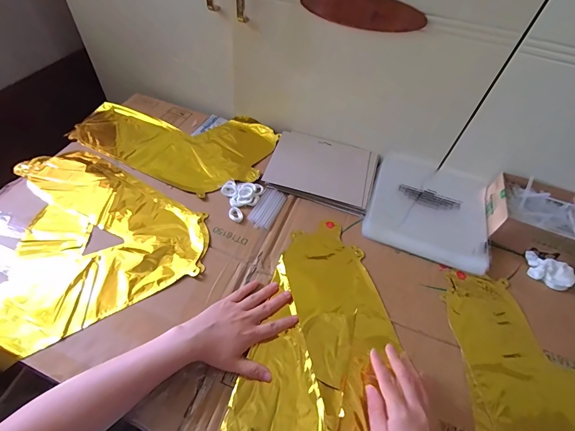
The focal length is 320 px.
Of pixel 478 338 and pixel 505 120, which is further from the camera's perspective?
pixel 505 120

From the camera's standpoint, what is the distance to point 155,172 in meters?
0.61

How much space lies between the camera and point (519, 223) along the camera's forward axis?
549mm

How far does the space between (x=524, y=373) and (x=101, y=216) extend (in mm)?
679

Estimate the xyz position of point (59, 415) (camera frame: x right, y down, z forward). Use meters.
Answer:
(-0.239, 0.209, 0.326)

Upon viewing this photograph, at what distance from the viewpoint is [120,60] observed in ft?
3.35

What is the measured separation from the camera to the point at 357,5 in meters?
0.50

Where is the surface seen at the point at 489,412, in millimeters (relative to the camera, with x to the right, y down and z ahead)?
(256, 250, 421)

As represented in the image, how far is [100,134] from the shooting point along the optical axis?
0.67 metres

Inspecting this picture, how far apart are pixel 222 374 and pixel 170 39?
1.12 metres

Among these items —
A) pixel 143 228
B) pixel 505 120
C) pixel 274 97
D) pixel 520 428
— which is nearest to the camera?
pixel 520 428

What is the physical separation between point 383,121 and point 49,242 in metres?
0.66

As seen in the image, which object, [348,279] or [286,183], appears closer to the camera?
[348,279]

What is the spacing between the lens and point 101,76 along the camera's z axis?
1.00 metres

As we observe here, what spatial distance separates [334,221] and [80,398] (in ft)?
1.44

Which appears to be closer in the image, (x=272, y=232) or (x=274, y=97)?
(x=272, y=232)

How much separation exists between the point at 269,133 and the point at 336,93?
0.548 ft

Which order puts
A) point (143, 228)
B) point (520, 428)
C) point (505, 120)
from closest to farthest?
1. point (520, 428)
2. point (143, 228)
3. point (505, 120)

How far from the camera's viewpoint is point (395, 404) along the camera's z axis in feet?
1.17

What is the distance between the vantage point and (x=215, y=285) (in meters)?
0.49

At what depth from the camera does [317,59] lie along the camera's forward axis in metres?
0.64

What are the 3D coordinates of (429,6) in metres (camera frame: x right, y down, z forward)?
(0.283, -0.418, 0.639)

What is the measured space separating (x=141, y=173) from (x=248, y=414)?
46.5 centimetres
